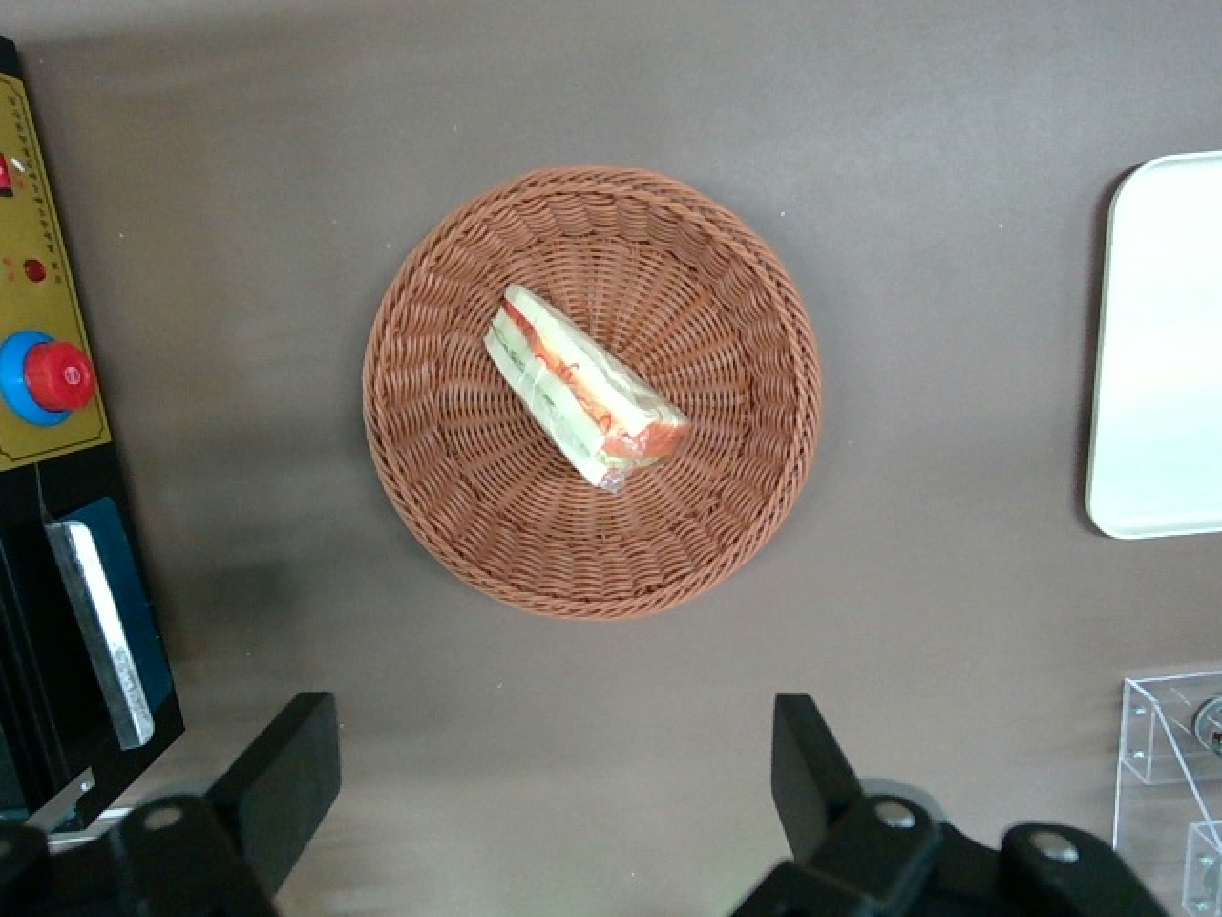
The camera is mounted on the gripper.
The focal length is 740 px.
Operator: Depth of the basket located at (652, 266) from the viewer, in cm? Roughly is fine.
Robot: About 49 cm
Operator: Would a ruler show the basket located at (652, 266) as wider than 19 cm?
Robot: Yes
